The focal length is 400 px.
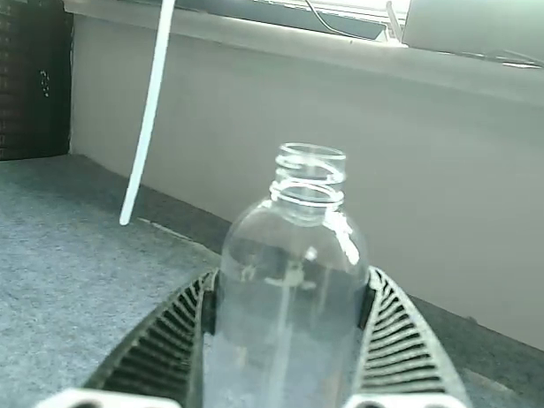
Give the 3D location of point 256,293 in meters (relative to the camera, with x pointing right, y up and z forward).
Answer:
(-0.004, -0.025, 0.112)

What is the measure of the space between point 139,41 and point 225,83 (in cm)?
17.0

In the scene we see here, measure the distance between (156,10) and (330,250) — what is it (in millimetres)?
545

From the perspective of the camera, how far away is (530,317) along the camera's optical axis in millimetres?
413

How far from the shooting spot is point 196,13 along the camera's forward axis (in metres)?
0.518

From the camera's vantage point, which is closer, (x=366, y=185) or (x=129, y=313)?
(x=129, y=313)

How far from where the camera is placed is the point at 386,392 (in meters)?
0.083

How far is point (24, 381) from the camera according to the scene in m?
0.273

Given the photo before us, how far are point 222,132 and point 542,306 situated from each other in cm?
44.1

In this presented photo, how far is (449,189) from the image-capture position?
16.90 inches

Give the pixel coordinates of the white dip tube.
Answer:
(149, 106)

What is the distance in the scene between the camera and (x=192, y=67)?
0.573 meters

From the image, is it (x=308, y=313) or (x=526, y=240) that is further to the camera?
(x=526, y=240)

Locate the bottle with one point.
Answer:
(293,283)

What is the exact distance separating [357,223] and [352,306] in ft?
1.269

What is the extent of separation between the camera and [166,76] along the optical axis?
1.970 feet

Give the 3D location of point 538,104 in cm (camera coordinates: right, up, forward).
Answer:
(24.3, 9.1, 35.6)

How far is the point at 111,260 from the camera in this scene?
1.420 ft

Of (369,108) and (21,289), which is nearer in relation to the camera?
(21,289)
